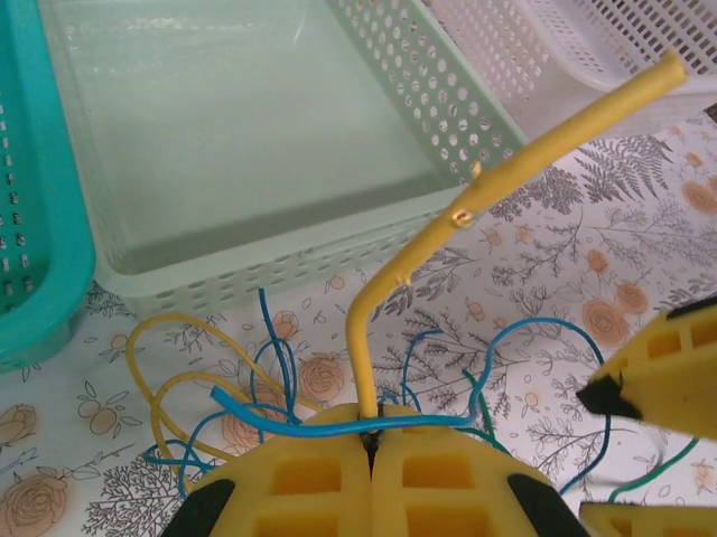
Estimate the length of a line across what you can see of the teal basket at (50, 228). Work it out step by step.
Actual span ~ 14.2 cm
Edges: (47, 49), (47, 357)
Span in the image = 357 - 49 = 308 px
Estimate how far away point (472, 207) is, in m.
0.063
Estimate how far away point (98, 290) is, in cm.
25.1
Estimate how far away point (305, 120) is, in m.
0.351
